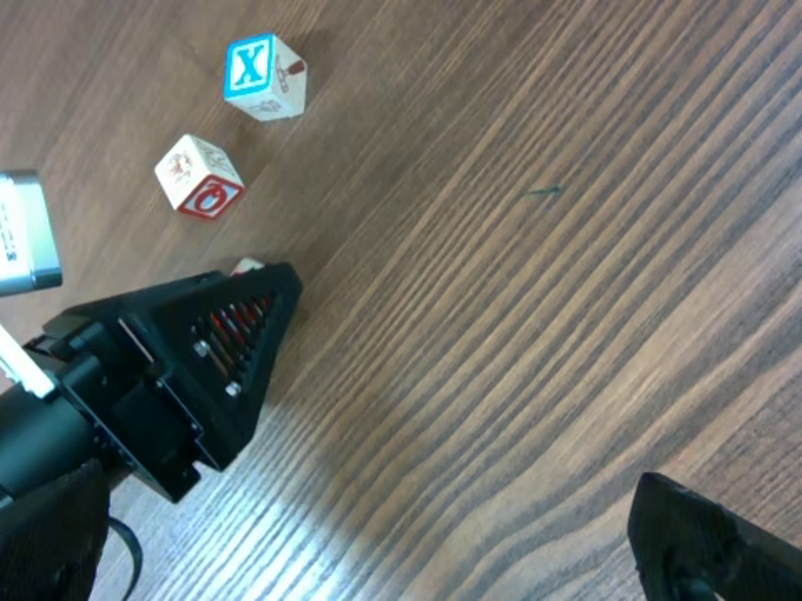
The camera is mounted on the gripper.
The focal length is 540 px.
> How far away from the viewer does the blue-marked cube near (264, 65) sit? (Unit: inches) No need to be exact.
10 inches
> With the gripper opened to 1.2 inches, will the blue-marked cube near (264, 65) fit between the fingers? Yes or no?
no
